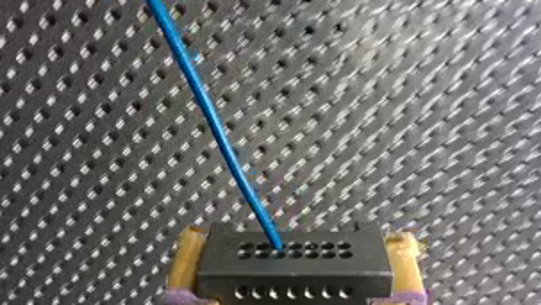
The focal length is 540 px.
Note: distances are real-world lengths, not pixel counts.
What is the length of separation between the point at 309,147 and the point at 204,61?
9.3 centimetres

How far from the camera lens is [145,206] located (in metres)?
0.391

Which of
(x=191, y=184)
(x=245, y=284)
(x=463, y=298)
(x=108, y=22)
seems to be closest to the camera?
(x=245, y=284)

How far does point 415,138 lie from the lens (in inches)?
14.88

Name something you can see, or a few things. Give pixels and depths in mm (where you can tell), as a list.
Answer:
- blue cable (193, 81)
- metal connector (293, 266): 113 mm

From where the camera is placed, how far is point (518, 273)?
42.6 centimetres

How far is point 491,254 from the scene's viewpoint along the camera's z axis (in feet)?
1.371

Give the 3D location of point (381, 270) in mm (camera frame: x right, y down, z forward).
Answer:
(23, 25, 110)

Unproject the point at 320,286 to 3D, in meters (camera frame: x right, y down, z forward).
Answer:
(0.010, 0.028, 0.111)

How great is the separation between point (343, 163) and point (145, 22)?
0.163 m

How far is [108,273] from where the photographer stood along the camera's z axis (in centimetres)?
41.3

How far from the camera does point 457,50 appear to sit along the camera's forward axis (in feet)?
1.177

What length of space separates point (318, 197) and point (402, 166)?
65mm

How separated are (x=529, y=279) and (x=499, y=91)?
6.52 inches

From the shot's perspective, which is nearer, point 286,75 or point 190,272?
point 190,272

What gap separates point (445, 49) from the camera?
0.355 m

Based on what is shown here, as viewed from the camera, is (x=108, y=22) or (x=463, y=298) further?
(x=463, y=298)

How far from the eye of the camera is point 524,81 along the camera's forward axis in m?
0.365
